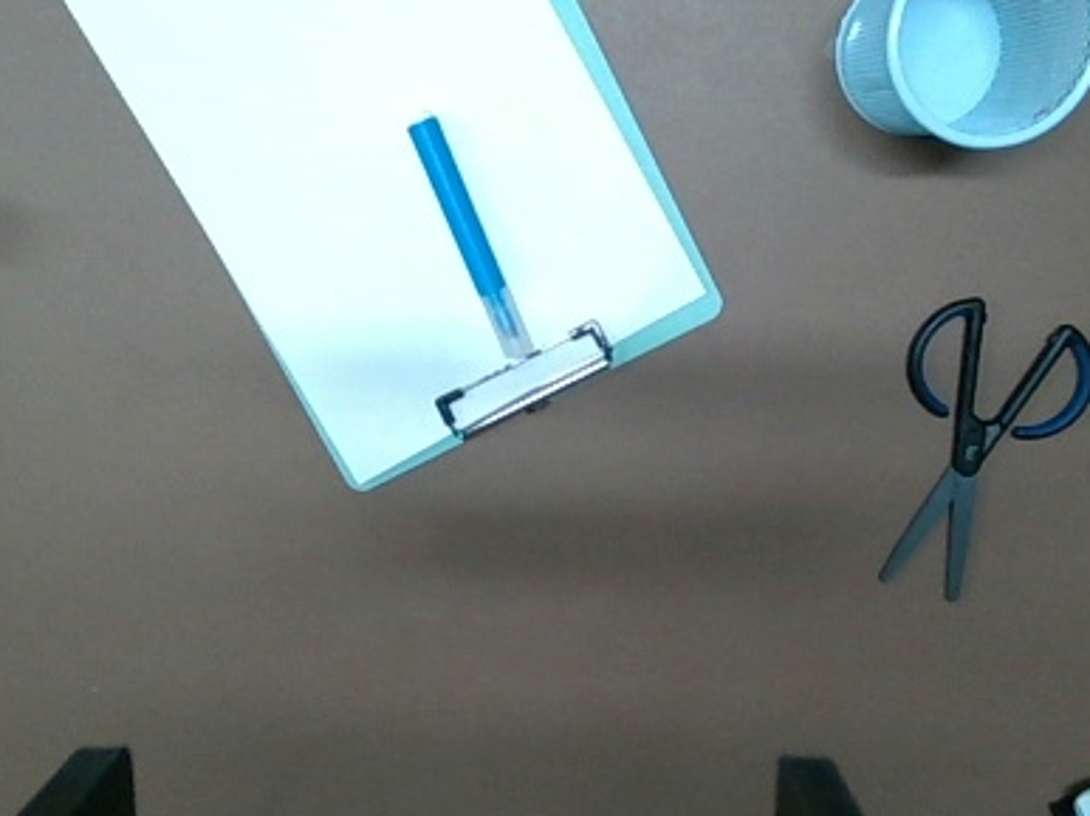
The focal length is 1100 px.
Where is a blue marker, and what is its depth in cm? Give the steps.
Location: (427, 134)
Edge pixels: (421, 120), (521, 356)
Span in pixels = √((521 − 421)² + (356 − 120)²) = 256 px
Actual span ≈ 13.0 cm
Distance = focal length × actual span / span in pixels = 1100 × 13.0 / 256 = 55.9 cm
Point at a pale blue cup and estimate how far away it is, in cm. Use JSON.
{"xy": [972, 49], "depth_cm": 52.8}
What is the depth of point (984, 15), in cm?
52.3
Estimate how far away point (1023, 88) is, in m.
0.494
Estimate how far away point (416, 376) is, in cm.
57.9
